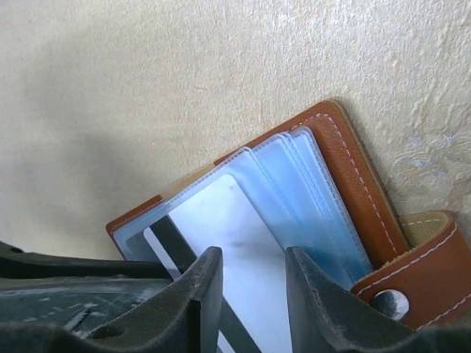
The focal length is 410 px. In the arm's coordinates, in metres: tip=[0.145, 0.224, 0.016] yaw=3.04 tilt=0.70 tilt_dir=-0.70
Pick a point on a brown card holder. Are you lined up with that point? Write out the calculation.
Brown card holder: pixel (416, 244)
Spot straight below the gripper: (262, 248)
Error right in the image ~ 0.051 m
Error up in the image ~ 0.019 m
Image right, in the arm's axes = (cos(yaw), sin(yaw)) = (cos(3.04), sin(3.04)) = (-0.995, 0.101)
Image up, in the arm's axes = (-sin(yaw), cos(yaw)) = (-0.101, -0.995)
Move = error right * image right + error up * image up = 0.051 * (-0.995, 0.101) + 0.019 * (-0.101, -0.995) = (-0.053, -0.014) m
Goal = tip + move = (0.145, 0.224) + (-0.053, -0.014) = (0.092, 0.210) m
Distance to move = sqrt((-0.053)**2 + (-0.014)**2) = 0.055 m
Lined up (within 0.02 m)? 0.055 >= 0.02, so no
